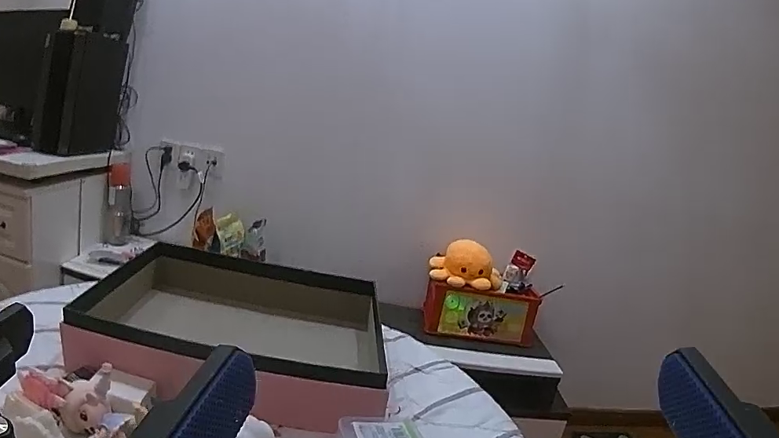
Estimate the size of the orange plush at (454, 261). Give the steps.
Physical size ≈ 19.0 cm
Endpoints: (429, 259), (493, 266)
Size in the image = √((493 − 429)² + (266 − 259)²) = 64 px
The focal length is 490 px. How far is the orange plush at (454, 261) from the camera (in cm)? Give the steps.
Distance from the camera = focal length × physical size ÷ size in the image = 490 × 19.0 ÷ 64 = 145.5 cm
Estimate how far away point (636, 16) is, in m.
1.523
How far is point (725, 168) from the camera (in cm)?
165.3
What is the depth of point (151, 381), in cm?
30.9
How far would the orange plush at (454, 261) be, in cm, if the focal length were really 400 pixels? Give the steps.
Distance from the camera = focal length × physical size ÷ size in the image = 400 × 19.0 ÷ 64 = 118.8 cm
